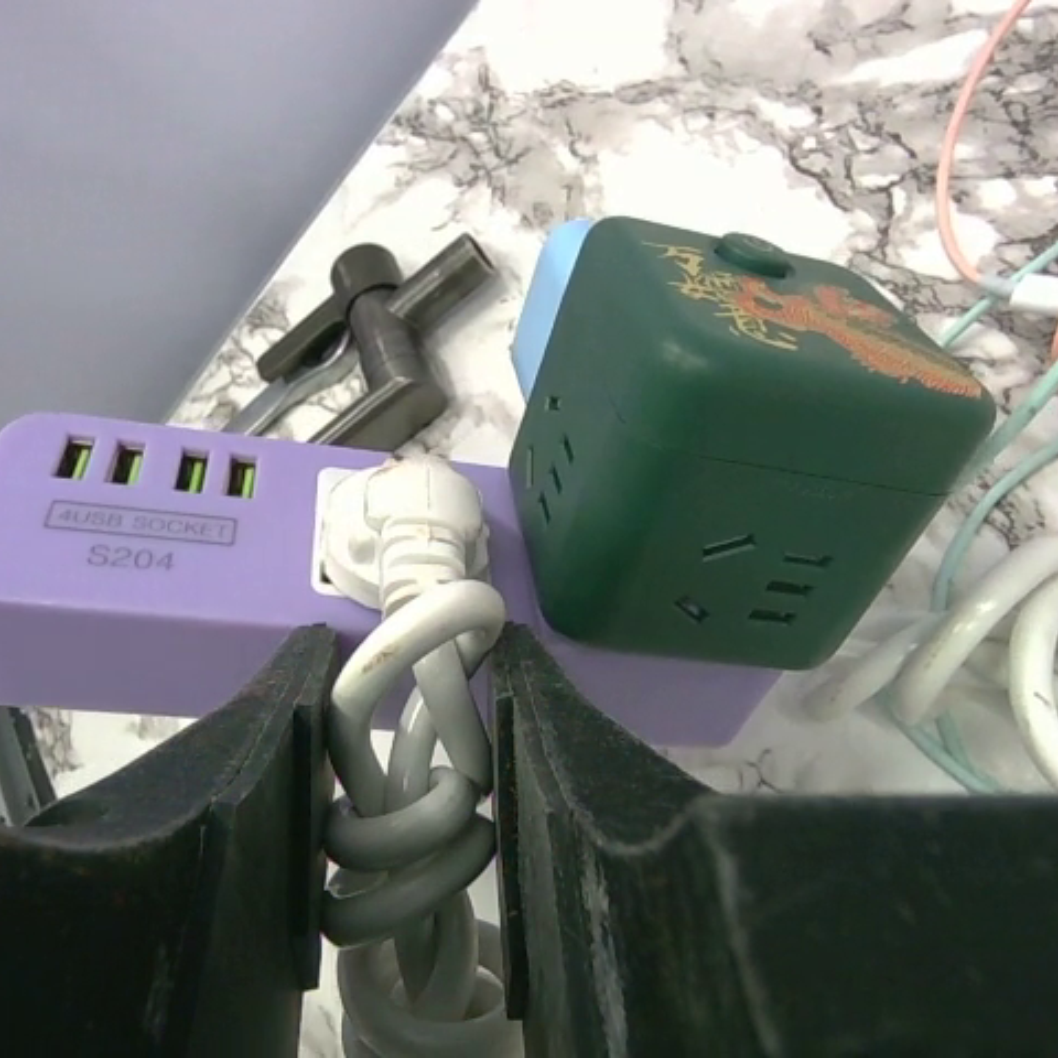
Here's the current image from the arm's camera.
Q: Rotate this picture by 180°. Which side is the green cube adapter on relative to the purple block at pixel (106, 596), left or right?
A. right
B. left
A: B. left
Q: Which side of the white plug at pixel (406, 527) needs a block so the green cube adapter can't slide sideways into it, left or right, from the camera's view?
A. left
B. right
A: B. right
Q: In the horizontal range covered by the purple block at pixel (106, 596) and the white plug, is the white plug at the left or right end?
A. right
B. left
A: A. right
